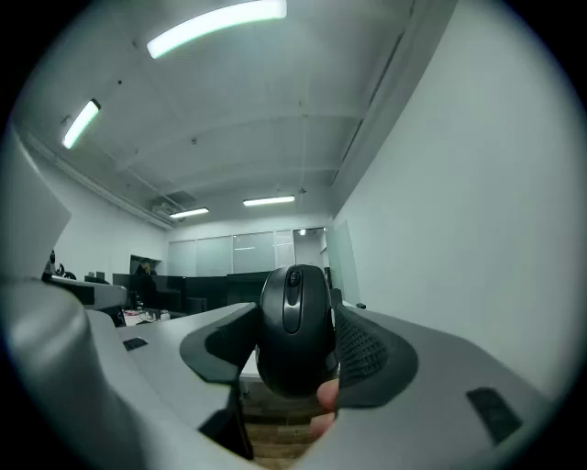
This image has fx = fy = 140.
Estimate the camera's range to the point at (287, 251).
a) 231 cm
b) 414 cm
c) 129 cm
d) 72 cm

b)

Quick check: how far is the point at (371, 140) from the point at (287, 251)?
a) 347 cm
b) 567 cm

a)

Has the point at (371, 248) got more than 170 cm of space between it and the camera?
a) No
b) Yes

b)

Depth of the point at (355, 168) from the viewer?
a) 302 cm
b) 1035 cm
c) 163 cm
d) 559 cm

a)

